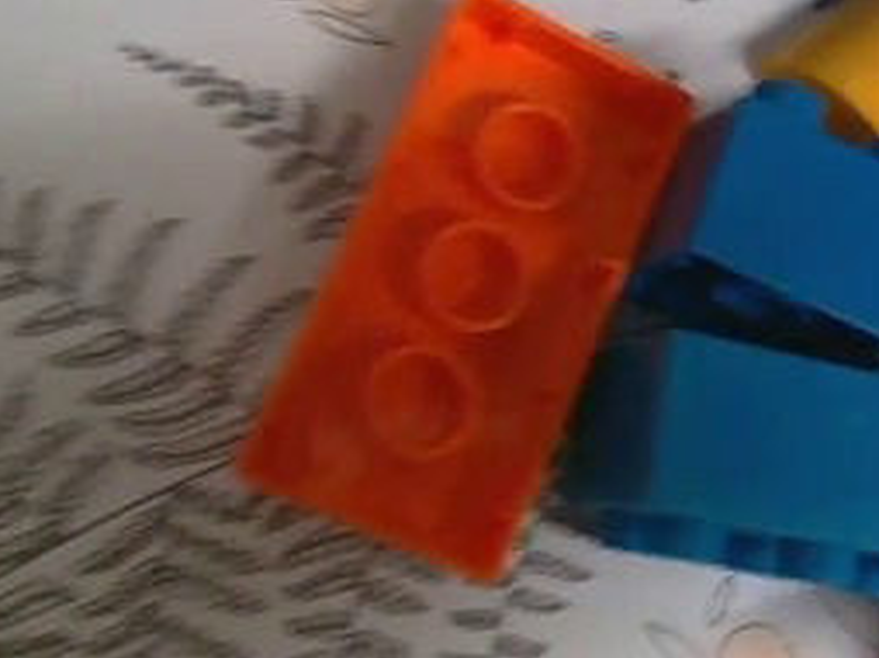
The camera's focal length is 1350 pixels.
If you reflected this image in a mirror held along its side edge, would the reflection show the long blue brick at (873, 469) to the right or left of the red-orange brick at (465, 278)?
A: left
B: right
A: left
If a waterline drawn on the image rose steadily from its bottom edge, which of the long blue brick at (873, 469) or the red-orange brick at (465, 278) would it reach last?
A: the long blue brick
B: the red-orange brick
B: the red-orange brick
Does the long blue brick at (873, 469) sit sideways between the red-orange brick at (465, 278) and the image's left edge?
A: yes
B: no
B: no
